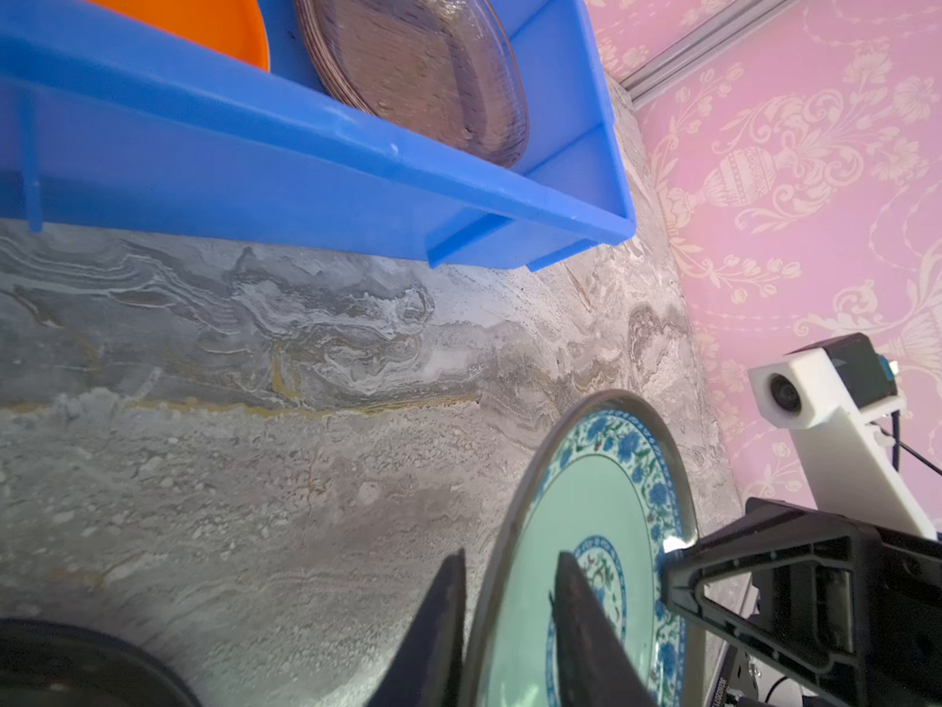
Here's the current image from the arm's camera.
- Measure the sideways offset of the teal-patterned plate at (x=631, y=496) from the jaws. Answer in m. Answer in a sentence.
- To line the gripper up with the teal-patterned plate at (x=631, y=496), it needs to move 0.050 m right.
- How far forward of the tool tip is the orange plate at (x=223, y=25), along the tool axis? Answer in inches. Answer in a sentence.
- Depth-wise, along the approach, the orange plate at (x=223, y=25) lies in front of the fingers by 5.5 in.
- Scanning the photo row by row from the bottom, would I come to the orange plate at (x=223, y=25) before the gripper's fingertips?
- Nope.
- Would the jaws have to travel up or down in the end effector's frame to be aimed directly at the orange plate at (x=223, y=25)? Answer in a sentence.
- In gripper coordinates, pointing straight at the orange plate at (x=223, y=25) requires the gripper to move up.
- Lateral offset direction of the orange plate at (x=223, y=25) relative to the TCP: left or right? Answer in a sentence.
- To center on the orange plate at (x=223, y=25), the arm must translate left.
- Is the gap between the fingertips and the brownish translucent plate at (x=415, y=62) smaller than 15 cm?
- Nope.
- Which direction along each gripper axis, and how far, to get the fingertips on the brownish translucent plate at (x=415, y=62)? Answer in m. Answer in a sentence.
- The hand-frame displacement from the fingertips to the brownish translucent plate at (x=415, y=62) is 0.059 m left, 0.125 m up and 0.234 m forward.
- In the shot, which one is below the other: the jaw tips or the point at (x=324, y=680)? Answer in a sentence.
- In the shot, the point at (x=324, y=680) is below the jaw tips.
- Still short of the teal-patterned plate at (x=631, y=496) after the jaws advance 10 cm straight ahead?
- Nope.
